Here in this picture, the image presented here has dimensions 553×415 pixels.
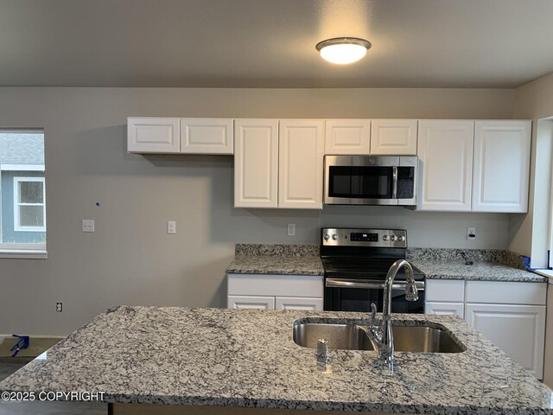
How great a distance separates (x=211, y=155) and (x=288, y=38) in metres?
1.48

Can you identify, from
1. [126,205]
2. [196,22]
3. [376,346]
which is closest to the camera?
[376,346]

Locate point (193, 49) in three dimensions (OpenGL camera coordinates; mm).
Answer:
(-525, 1003, -2510)

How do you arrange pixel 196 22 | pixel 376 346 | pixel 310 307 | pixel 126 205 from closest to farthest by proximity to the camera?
pixel 376 346, pixel 196 22, pixel 310 307, pixel 126 205

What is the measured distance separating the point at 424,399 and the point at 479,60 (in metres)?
2.36

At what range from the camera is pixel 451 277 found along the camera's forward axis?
295cm

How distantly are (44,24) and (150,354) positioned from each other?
1.87 meters

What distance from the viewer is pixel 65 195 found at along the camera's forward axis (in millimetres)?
3646

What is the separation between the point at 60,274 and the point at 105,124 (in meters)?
1.45

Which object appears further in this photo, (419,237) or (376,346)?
(419,237)

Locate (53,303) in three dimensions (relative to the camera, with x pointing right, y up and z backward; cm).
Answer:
(-209, -89, -369)

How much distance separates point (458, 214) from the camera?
11.6 ft

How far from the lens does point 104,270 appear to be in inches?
145

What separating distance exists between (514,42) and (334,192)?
1526mm

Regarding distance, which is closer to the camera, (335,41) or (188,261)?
(335,41)

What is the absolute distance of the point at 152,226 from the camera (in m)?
3.65

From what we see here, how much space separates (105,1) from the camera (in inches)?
72.7

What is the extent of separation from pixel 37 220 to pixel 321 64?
3.01 metres

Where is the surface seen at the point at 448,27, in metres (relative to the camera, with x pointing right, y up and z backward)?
(0.91, 0.95, -2.08)

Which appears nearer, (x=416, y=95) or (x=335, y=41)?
(x=335, y=41)

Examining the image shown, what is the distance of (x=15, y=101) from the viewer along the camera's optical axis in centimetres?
360

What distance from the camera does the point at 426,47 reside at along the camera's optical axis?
2410 millimetres

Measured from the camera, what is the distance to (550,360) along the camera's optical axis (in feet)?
9.46
